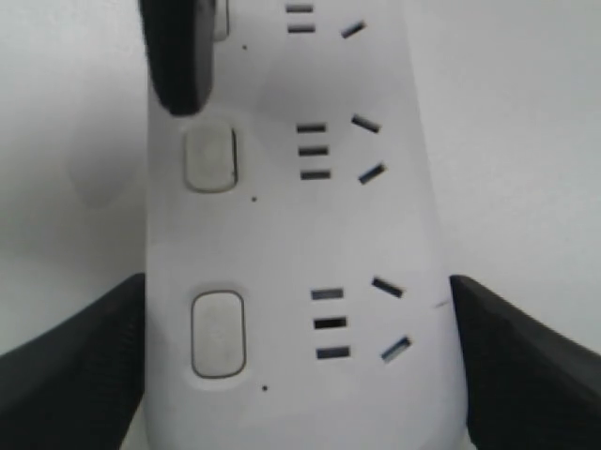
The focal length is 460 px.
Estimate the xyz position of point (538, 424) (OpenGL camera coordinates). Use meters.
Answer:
(0.044, -0.041, -0.086)

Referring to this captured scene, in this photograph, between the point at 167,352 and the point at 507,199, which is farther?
the point at 507,199

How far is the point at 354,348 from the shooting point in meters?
0.104

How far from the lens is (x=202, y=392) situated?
0.099 meters

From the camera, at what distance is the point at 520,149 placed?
6.19 inches

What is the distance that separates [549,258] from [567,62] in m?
0.074

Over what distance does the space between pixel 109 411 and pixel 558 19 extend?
0.191 m

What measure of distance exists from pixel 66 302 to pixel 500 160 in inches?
5.56

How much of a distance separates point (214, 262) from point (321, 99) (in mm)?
49

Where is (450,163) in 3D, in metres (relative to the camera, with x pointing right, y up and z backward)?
(0.050, 0.013, -0.154)

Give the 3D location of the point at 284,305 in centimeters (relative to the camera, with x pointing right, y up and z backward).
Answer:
(-0.3, -2.3, -10.5)

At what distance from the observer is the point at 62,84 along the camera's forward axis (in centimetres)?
14.9

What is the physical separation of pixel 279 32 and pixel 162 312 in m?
0.076

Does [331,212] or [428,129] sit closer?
[331,212]

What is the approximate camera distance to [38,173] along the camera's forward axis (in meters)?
0.140

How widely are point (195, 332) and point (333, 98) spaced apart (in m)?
0.066

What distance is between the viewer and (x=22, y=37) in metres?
0.152

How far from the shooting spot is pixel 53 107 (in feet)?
0.480

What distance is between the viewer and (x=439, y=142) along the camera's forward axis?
15.5 cm

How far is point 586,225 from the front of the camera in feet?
0.498

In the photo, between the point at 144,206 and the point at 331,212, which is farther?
the point at 144,206
